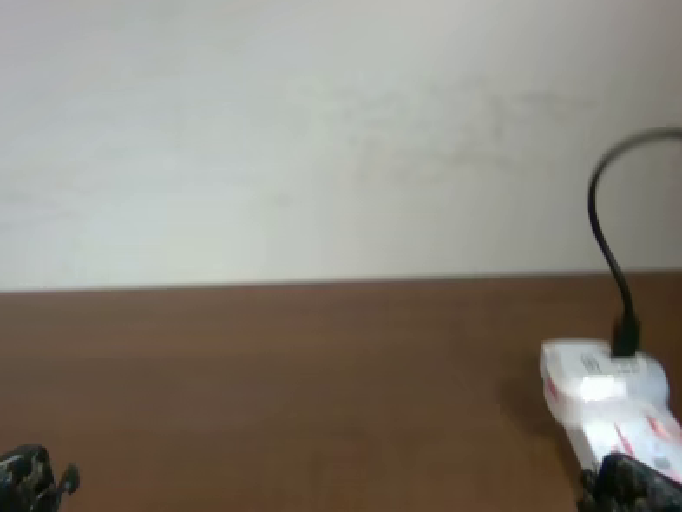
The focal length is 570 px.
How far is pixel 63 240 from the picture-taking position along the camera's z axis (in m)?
0.645

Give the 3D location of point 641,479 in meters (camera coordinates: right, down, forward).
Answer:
(0.044, 0.033, 0.083)

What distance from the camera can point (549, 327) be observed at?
0.526 m

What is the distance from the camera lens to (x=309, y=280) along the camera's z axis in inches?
25.74

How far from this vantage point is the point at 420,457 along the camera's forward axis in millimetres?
375

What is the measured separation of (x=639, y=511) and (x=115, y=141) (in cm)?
61.4

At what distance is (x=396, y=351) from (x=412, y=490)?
0.546 ft

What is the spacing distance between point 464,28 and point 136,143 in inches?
14.01

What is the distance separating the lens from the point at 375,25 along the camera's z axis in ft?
1.808

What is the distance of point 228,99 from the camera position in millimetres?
582

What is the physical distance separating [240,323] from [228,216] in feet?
0.433

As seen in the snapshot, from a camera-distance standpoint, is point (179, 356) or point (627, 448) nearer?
point (627, 448)

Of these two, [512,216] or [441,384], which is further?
[512,216]

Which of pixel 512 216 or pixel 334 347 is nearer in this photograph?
pixel 334 347

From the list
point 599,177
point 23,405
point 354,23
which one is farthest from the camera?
point 599,177

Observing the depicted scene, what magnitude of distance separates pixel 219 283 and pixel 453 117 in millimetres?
320

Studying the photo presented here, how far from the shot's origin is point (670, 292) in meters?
0.582

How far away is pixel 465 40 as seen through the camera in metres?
0.554

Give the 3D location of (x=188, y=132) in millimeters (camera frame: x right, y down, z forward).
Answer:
(-162, -130, 596)

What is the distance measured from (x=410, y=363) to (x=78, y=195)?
0.414m

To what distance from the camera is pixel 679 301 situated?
1.842 feet

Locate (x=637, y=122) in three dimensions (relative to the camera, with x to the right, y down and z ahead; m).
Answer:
(0.300, -0.135, 0.577)

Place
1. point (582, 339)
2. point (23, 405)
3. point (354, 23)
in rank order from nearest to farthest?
point (23, 405), point (582, 339), point (354, 23)
